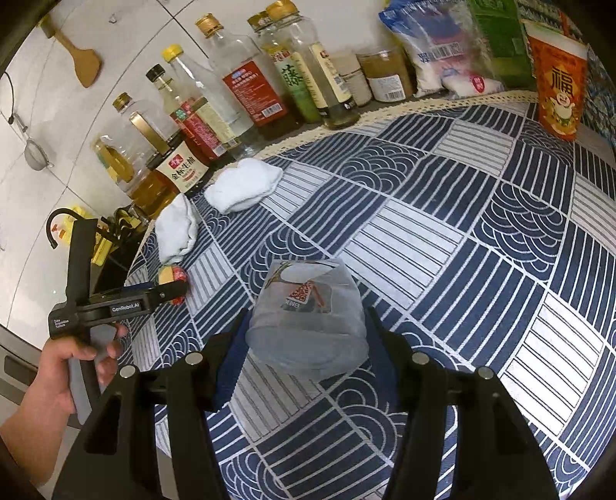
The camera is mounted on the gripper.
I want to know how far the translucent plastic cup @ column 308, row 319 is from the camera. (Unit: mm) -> Somewhere near 89 mm.
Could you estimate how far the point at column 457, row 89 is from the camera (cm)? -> The camera is 20.7 cm from the point at column 457, row 89.
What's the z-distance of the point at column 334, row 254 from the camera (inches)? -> Around 7.5 in.
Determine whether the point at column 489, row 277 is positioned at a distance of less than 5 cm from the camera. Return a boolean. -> false
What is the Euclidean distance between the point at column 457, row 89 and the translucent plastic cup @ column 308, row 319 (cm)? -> They're about 34.1 cm apart.
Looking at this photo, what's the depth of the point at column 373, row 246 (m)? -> It's 0.177 m away.
